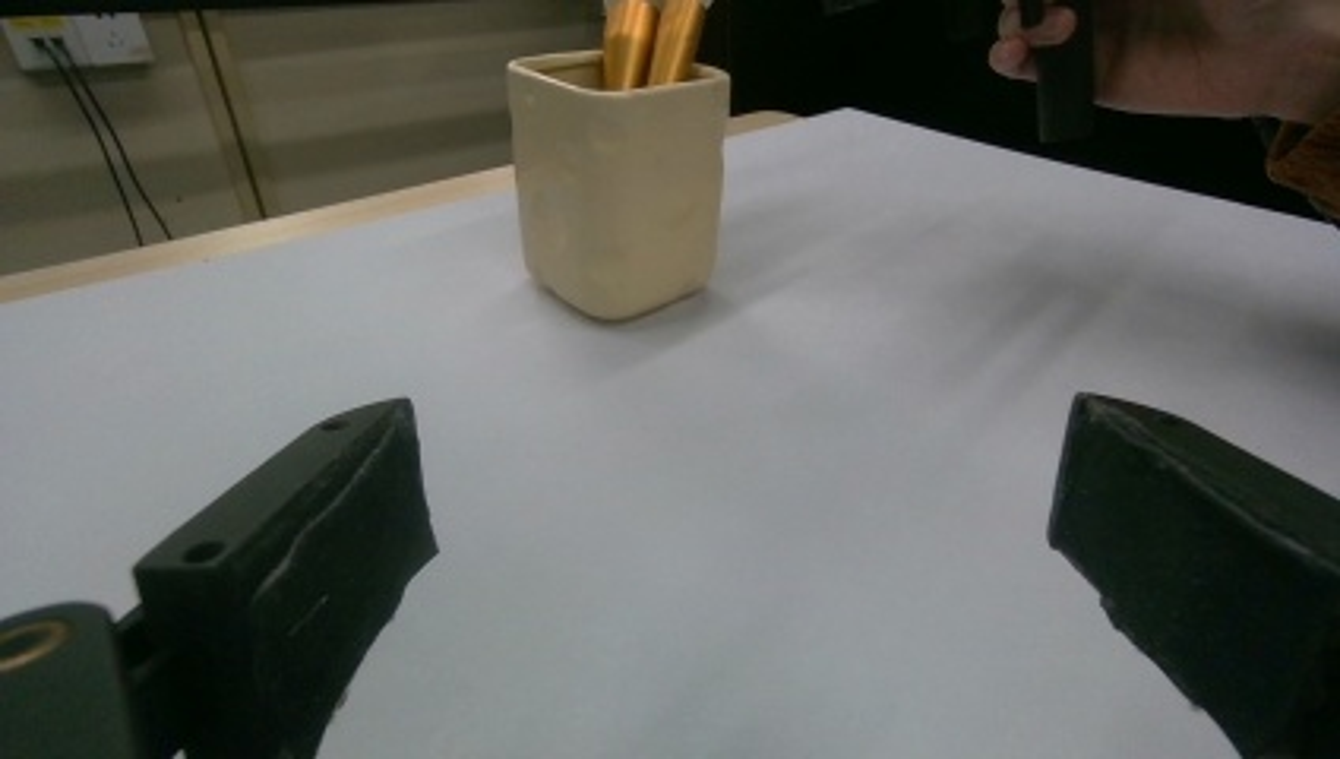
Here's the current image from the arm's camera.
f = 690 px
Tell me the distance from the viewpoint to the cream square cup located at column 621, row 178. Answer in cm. approximately 28.7 centimetres
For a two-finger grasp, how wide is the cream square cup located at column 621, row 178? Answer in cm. approximately 9.5 centimetres
